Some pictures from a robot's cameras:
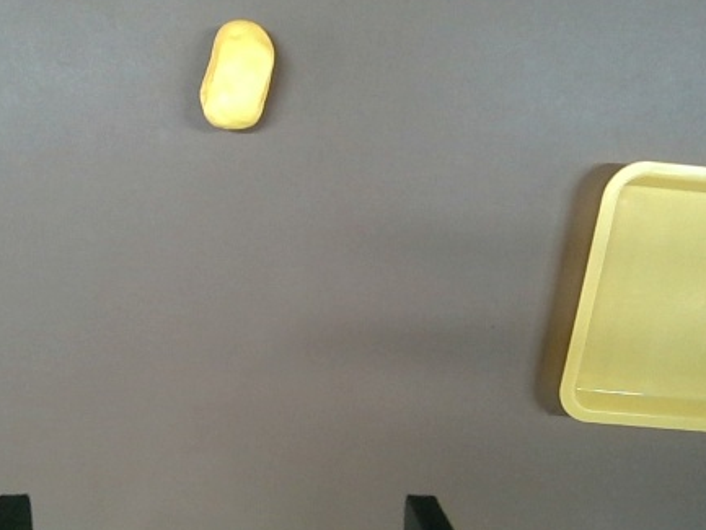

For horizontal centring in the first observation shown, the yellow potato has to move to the right.
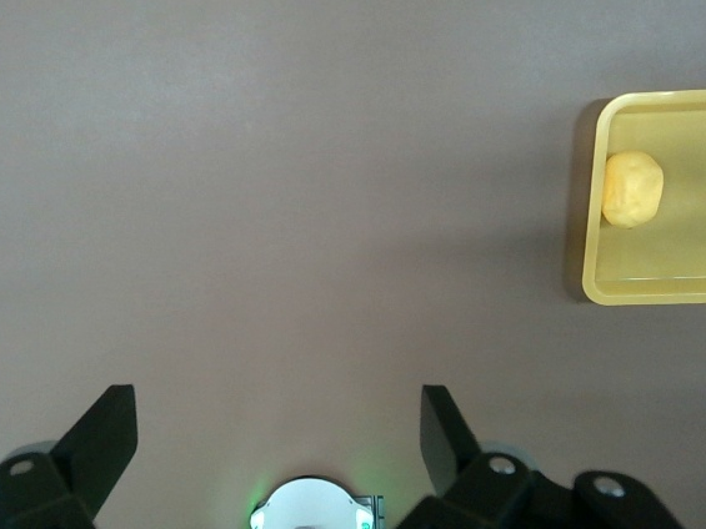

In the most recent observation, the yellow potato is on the right.
